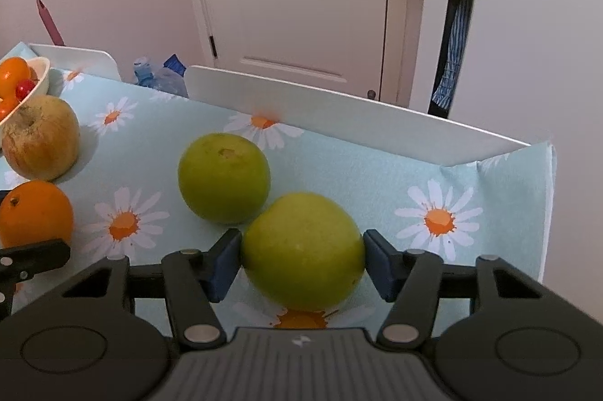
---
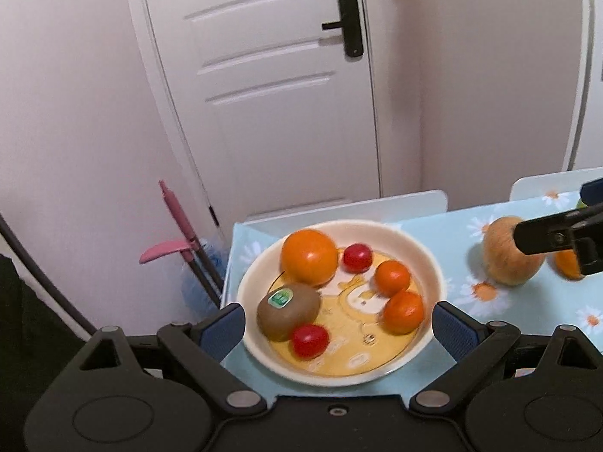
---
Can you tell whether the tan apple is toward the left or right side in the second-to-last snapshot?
left
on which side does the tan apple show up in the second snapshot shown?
right
